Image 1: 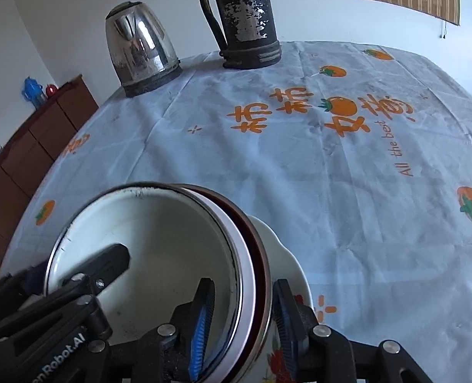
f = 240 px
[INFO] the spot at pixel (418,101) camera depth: 29.1 cm
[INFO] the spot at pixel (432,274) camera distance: 13.4 cm
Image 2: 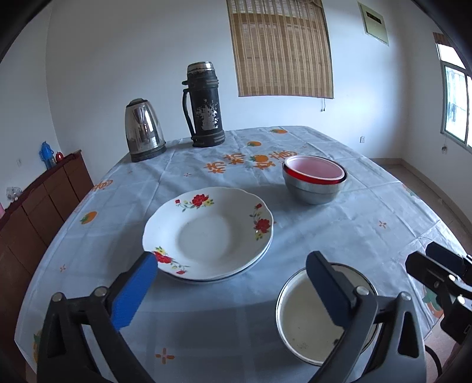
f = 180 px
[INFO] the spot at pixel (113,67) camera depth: 126.5 cm
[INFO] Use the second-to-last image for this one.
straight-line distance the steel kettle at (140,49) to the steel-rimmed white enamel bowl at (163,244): 51.2 cm
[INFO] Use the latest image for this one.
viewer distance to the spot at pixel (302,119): 184.9 cm
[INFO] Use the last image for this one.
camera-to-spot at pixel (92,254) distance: 25.1 cm
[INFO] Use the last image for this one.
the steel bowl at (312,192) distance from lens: 27.1 cm
